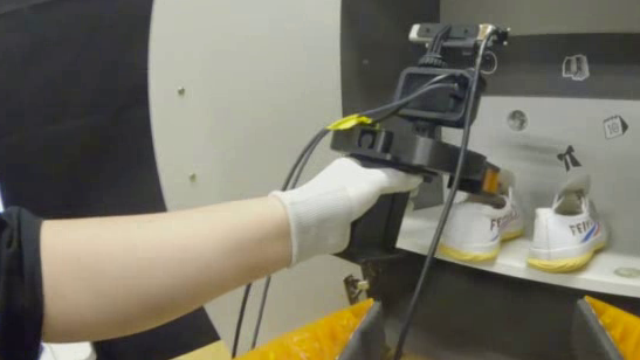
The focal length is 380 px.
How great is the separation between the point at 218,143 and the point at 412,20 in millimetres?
412

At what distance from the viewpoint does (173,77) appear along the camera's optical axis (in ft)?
1.22

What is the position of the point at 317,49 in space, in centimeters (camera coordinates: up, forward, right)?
(19.2, 47.3, -1.4)

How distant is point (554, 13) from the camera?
0.46 meters

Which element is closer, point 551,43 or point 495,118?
point 551,43

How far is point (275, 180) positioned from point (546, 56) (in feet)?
1.55

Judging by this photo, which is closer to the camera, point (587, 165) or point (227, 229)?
point (227, 229)

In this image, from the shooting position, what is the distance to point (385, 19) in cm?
54.4

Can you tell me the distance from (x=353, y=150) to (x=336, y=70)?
0.24m

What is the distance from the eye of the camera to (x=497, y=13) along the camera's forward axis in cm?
53.8

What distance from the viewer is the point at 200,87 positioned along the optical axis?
1.284ft

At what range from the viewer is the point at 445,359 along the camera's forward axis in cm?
46.8

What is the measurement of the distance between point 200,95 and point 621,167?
23.75 inches

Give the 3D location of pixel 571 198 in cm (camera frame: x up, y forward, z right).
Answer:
(-3.0, 39.3, 31.4)

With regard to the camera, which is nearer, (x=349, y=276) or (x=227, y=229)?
(x=227, y=229)

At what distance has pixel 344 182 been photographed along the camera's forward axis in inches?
11.33

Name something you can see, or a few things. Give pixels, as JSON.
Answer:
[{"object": "black cable", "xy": [420, 283]}]

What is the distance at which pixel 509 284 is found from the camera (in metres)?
0.61
